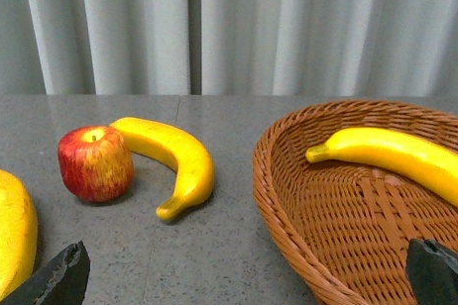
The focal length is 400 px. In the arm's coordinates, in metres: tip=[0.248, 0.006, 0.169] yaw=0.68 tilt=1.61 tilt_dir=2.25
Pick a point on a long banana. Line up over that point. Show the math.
Long banana: pixel (457, 179)
Spot straight below the gripper: below the picture
Gap right in the picture ≈ 0.214 m
Gap up in the picture ≈ 0.220 m
Picture right, in the arm's axes = (cos(yaw), sin(yaw)) = (cos(0.68), sin(0.68)) = (0.778, 0.629)
Picture up, in the arm's axes = (-sin(yaw), cos(yaw)) = (-0.629, 0.778)
Move = gap right × picture right + gap up × picture up = 0.214 × (0.778, 0.629) + 0.220 × (-0.629, 0.778) = (0.028, 0.306) m
Target = tip + move = (0.248, 0.006) + (0.028, 0.306) = (0.276, 0.312) m
Distance to move = √(0.028² + 0.306²) = 0.307 m
Already lined up (within 0.02 m)? 0.307 ≥ 0.02, so no
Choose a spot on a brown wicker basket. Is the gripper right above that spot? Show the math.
Brown wicker basket: pixel (343, 221)
Spot straight below the gripper: below the picture
Gap right in the picture ≈ 0.110 m
Gap up in the picture ≈ 0.199 m
Picture right, in the arm's axes = (cos(yaw), sin(yaw)) = (cos(0.68), sin(0.68)) = (0.778, 0.629)
Picture up, in the arm's axes = (-sin(yaw), cos(yaw)) = (-0.629, 0.778)
Move = gap right × picture right + gap up × picture up = 0.110 × (0.778, 0.629) + 0.199 × (-0.629, 0.778) = (-0.040, 0.224) m
Target = tip + move = (0.248, 0.006) + (-0.040, 0.224) = (0.208, 0.230) m
Distance to move = √((-0.040)² + 0.224²) = 0.228 m
Lined up (within 0.02 m)? 0.228 ≥ 0.02, so no
